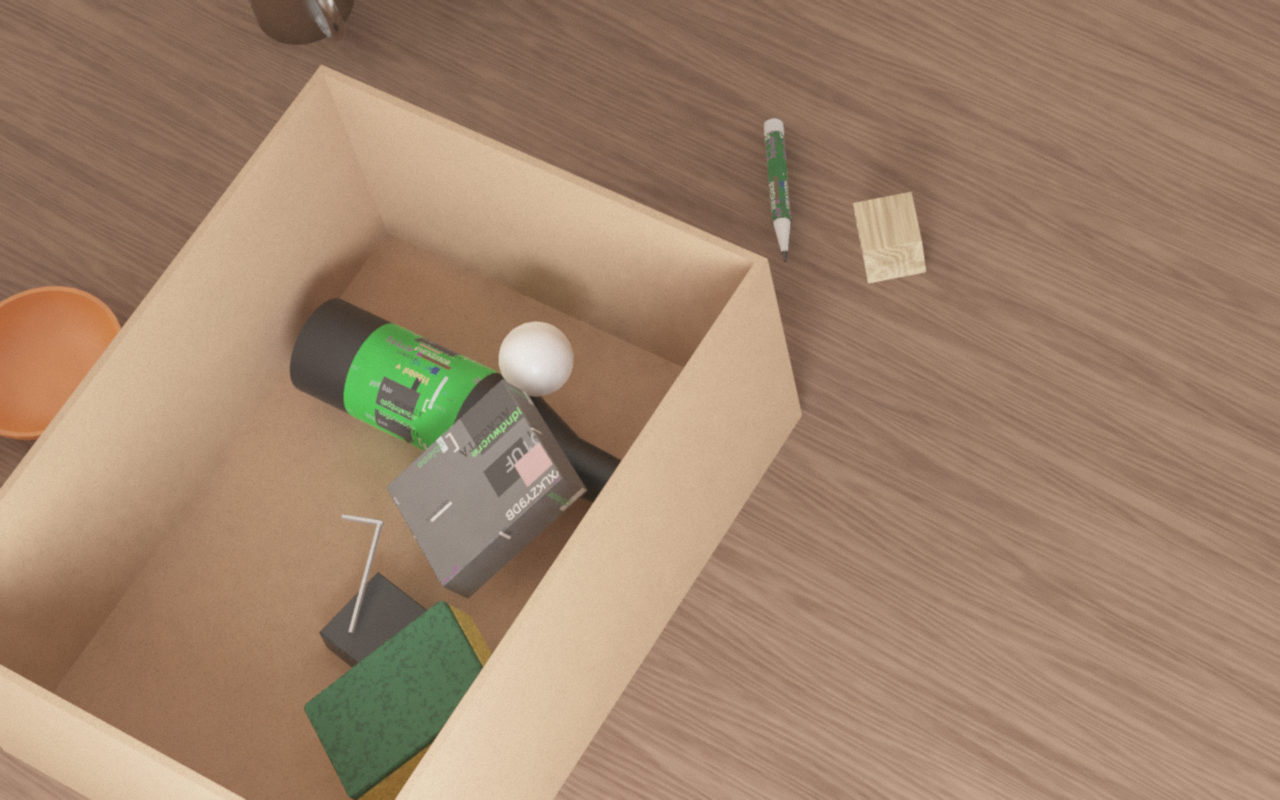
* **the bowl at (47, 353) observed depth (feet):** 6
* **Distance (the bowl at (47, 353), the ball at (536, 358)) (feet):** 1
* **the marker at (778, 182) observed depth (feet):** 6
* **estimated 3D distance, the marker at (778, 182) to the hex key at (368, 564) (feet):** 1
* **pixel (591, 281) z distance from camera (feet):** 6
